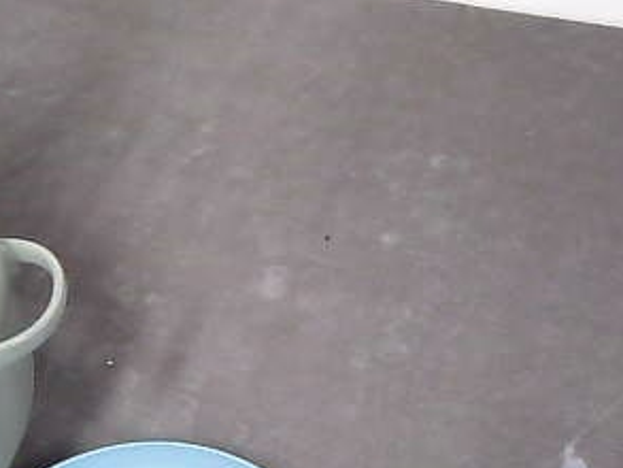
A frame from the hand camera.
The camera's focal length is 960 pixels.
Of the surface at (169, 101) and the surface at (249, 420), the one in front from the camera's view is the surface at (249, 420).
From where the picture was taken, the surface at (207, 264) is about 60.9cm away.
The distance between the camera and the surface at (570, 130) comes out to 70.8cm.
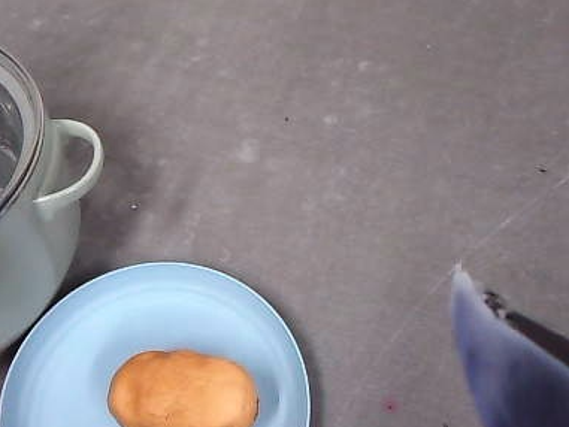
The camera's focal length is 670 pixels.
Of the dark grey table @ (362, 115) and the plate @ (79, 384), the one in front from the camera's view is the plate.
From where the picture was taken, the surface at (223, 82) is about 64.7cm away.
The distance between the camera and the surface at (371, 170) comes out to 59.0cm.
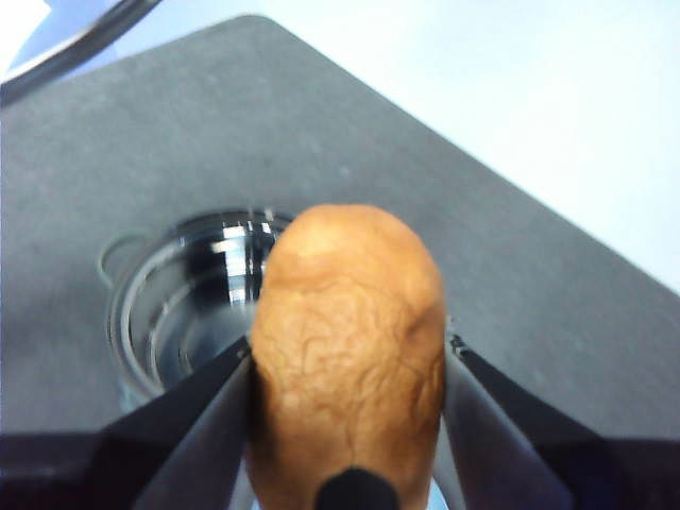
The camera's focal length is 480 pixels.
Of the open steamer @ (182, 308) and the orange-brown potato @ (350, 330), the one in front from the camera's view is the orange-brown potato.
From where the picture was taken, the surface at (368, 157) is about 78.6cm away.
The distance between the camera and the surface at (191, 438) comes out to 8.6cm.
